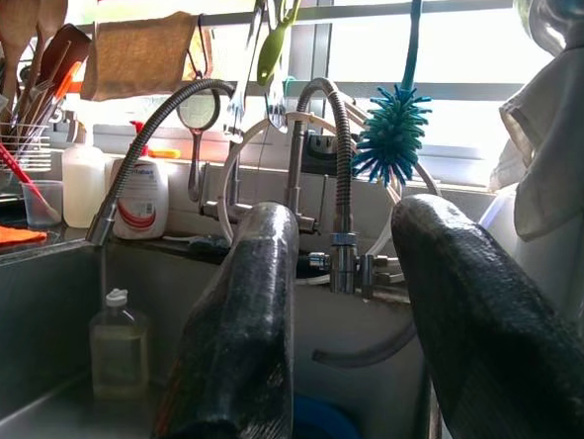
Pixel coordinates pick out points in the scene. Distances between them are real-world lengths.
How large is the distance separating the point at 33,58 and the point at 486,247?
0.811 meters

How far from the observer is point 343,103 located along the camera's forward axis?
1.293 feet

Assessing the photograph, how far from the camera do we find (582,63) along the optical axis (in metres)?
0.319

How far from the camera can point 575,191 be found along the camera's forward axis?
312 millimetres

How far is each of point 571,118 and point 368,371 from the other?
35.5cm

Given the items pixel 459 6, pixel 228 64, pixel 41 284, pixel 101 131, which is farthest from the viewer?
pixel 101 131

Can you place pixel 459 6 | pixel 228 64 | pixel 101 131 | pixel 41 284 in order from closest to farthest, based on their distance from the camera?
pixel 459 6 < pixel 41 284 < pixel 228 64 < pixel 101 131

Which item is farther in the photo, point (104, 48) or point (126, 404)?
point (104, 48)

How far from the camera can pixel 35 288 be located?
546 millimetres

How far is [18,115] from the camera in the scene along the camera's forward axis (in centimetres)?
67.5

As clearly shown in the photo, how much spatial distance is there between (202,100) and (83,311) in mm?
390

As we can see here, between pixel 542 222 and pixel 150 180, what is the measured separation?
531 mm

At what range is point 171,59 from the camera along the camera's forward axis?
2.093 ft

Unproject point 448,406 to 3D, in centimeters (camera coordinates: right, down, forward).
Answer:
(2.7, 3.3, 6.8)

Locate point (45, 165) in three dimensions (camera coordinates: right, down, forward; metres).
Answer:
(-0.466, -0.102, 0.733)

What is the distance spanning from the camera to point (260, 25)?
0.543m

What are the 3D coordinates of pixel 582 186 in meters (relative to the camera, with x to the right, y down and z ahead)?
(0.230, -0.026, 0.308)

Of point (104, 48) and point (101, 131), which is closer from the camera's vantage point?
point (104, 48)

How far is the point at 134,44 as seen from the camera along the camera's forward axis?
0.661m

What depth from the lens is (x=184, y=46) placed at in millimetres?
626

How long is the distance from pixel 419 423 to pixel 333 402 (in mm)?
111

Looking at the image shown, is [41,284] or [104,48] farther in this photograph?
[104,48]

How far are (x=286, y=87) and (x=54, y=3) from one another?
445 mm
